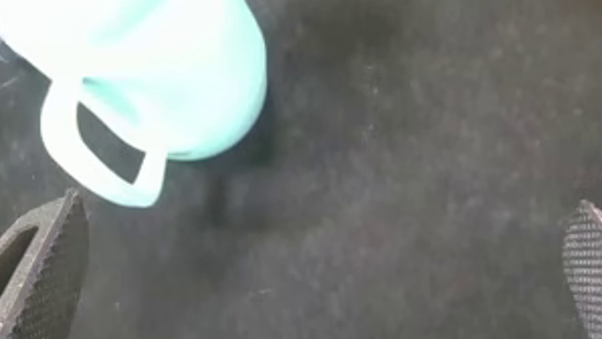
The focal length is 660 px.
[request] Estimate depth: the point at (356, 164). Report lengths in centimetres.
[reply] 26.7 cm.
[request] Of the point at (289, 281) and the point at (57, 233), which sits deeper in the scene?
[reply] The point at (289, 281).
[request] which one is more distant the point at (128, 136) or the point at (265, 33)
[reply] The point at (265, 33).
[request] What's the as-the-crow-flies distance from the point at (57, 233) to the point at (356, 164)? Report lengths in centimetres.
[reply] 17.0 cm.
